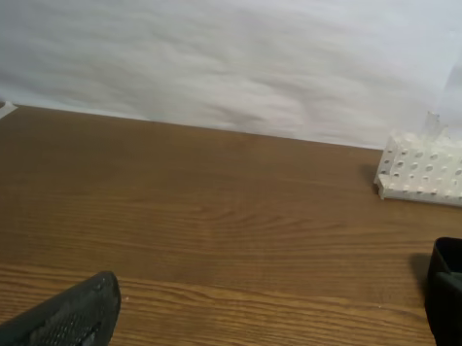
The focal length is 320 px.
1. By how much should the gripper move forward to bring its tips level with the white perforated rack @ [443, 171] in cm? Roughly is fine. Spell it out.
Thirty-six centimetres.
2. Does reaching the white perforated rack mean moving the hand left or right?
Right.
